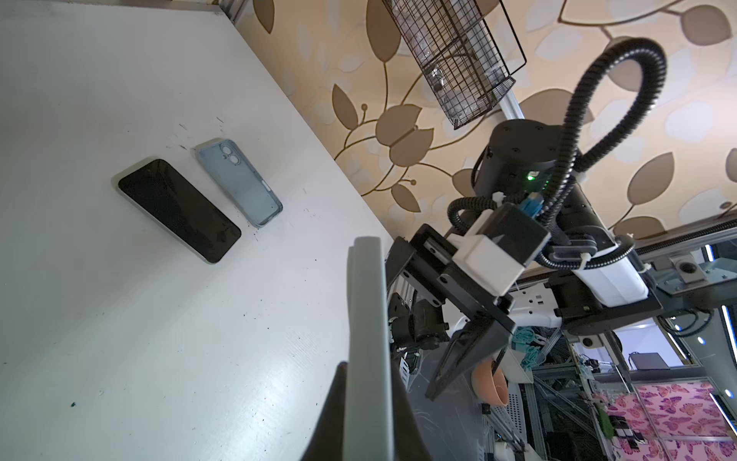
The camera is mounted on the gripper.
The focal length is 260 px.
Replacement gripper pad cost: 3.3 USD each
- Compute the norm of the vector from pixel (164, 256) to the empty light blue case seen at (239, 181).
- The distance is about 0.167 m.
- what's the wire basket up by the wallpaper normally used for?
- holding small items
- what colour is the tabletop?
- The tabletop is white.
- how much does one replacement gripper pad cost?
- One replacement gripper pad costs 3.3 USD.
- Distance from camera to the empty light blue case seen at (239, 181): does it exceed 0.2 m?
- Yep.
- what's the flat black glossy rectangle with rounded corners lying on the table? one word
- Phone
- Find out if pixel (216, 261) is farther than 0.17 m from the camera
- Yep.
